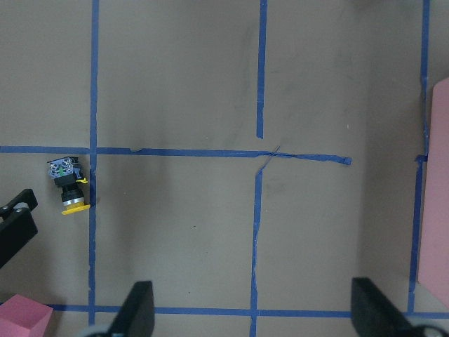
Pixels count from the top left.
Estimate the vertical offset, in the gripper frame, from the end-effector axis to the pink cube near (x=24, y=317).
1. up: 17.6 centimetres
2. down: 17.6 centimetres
2.
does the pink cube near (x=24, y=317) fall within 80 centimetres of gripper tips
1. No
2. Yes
2.
